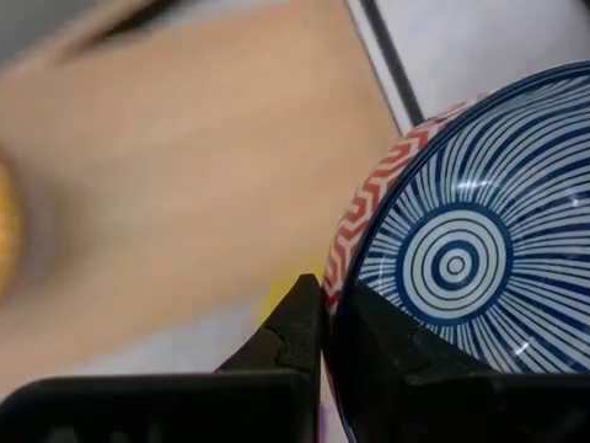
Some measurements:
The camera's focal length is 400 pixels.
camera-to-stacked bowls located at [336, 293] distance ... 3.6in
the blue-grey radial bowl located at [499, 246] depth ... 5.4in
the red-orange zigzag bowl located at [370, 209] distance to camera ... 3.5in
